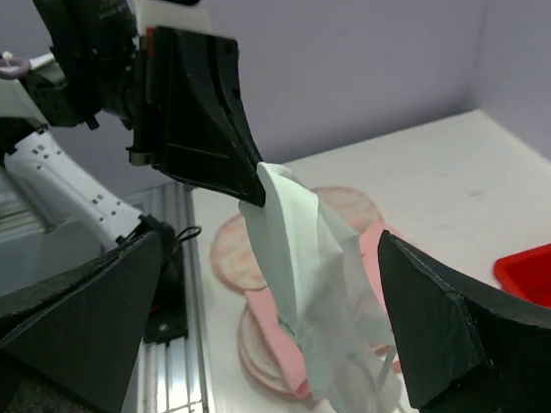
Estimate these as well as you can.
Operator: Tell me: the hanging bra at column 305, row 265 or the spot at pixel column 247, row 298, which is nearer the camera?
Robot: That's the hanging bra at column 305, row 265.
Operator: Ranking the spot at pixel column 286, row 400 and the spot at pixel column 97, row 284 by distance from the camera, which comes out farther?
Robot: Farther: the spot at pixel column 286, row 400
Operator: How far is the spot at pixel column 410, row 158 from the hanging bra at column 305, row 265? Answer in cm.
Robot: Roughly 67.0 cm in a straight line.
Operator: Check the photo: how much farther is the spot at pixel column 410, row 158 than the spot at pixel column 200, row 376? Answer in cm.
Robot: Close to 25.1 cm.
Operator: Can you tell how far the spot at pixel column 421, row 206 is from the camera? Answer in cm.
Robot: I'd say 69.9 cm.
